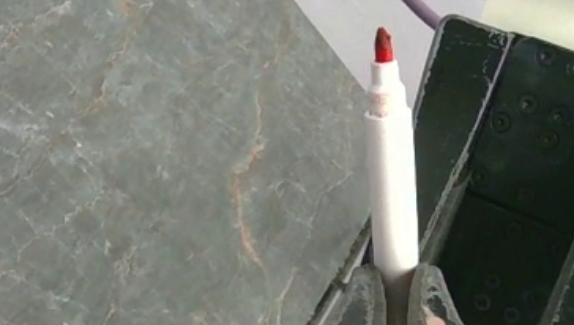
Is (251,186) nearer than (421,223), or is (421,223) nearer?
(421,223)

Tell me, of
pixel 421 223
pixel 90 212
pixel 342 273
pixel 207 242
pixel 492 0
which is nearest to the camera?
pixel 421 223

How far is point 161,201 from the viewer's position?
1.538 ft

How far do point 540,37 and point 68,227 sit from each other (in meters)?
0.298

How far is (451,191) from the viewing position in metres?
0.184

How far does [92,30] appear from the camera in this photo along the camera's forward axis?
51.1 cm

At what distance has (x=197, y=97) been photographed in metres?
0.554

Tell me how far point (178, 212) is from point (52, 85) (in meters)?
0.109

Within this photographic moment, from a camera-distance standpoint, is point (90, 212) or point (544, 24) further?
point (90, 212)

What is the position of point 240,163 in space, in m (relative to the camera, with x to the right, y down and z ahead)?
(-0.034, 0.001, 0.547)

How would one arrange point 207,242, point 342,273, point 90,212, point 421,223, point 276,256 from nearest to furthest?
point 421,223 < point 90,212 < point 207,242 < point 276,256 < point 342,273

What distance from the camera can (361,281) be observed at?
128 millimetres

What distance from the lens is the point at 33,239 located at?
38.9 cm

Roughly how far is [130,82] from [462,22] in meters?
0.355

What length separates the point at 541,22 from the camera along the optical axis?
197 millimetres

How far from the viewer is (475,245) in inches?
7.95

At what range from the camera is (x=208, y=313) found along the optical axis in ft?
1.455

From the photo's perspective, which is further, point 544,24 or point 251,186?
point 251,186

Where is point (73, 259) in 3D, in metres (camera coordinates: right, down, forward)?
(-0.115, 0.054, 0.398)

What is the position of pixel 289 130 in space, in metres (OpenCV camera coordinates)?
(0.004, -0.029, 0.623)

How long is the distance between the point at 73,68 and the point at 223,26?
0.190m

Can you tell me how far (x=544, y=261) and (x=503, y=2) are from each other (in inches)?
3.13

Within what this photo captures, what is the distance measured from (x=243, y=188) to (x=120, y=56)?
0.128 m
